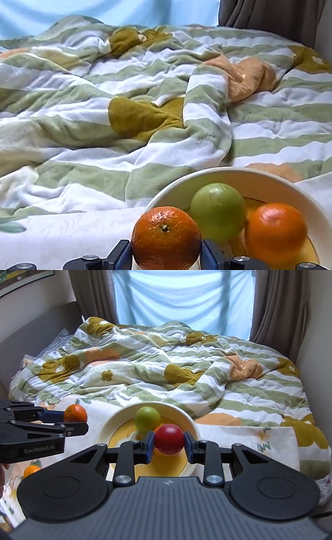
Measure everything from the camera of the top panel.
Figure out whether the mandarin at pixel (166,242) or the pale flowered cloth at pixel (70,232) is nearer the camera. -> the mandarin
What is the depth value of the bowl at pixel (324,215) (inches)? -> 10.0 inches
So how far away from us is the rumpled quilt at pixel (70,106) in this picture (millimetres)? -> 671 millimetres
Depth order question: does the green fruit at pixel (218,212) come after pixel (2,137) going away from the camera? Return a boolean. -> false
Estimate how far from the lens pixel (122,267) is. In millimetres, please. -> 112 millimetres
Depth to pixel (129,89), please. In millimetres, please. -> 793 millimetres
